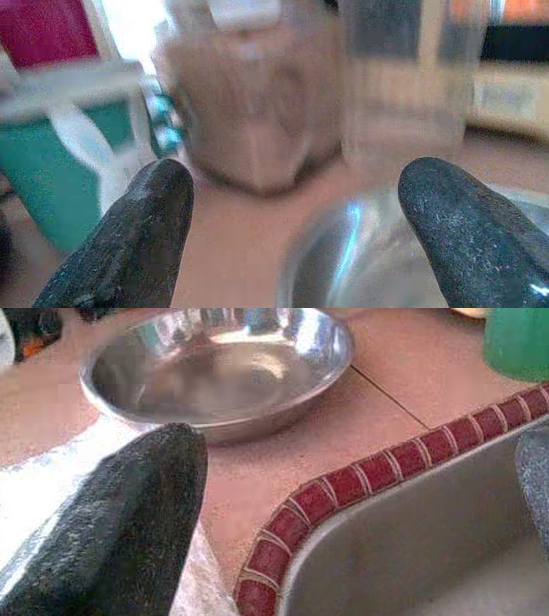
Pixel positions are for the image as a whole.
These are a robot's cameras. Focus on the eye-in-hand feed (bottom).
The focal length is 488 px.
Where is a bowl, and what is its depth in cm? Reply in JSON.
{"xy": [221, 363], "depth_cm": 35.3}
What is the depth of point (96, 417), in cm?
31.4
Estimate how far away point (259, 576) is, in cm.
20.9
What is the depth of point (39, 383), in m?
0.355
